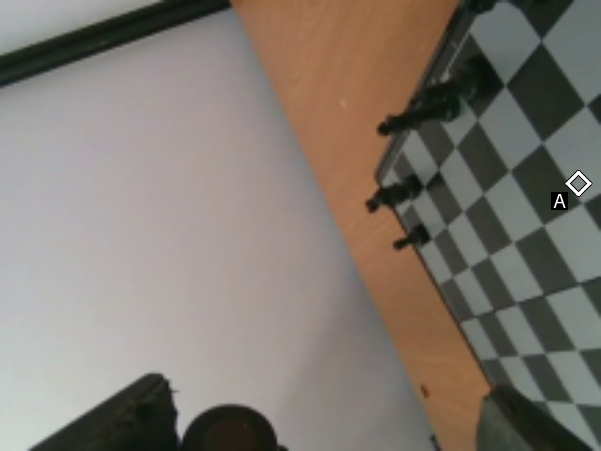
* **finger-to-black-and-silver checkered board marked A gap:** 16.5 cm
